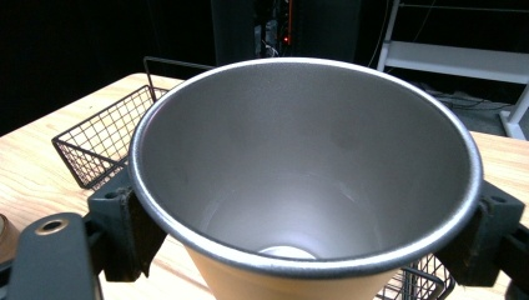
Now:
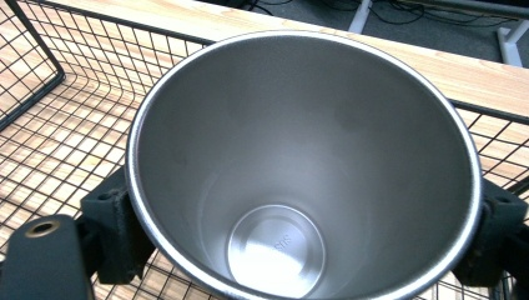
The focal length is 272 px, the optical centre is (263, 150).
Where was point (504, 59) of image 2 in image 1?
[509, 137]
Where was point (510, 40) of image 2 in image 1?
[512, 121]
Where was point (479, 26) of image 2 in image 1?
[482, 110]
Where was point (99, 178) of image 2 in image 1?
hidden
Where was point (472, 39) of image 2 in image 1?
[476, 120]
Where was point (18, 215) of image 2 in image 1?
hidden
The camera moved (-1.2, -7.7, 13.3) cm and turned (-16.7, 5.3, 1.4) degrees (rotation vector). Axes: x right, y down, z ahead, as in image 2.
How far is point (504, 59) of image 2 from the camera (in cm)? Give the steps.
In image 1: (509, 137)
Lens distortion: small
With the camera's turn undone = (509, 137) rotated by (16.7, -5.3, -1.4) degrees = (478, 52)
Disparity in x = 478 − 504 = -26 px
Pixels from centre = 478 − 263 = 215 px
Depth = (focal length × move right − pixels from centre × move ahead) ÷ disparity = (272 × (-1.2) − 215 × 13.3) ÷ (-26) = (-326.4 − 2859.5) ÷ (-26) = -3185.9 ÷ (-26) = 122.5 cm
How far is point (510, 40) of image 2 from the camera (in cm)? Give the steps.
In image 1: (512, 121)
Lens distortion: small
With the camera's turn undone = (512, 121) rotated by (16.7, -5.3, -1.4) degrees = (484, 36)
Disparity in x = 484 − 510 = -26 px
Pixels from centre = 484 − 263 = 221 px
Depth = (focal length × move right − pixels from centre × move ahead) ÷ disparity = (272 × (-1.2) − 221 × 13.3) ÷ (-26) = (-326.4 − 2939.3) ÷ (-26) = -3265.7 ÷ (-26) = 125.6 cm
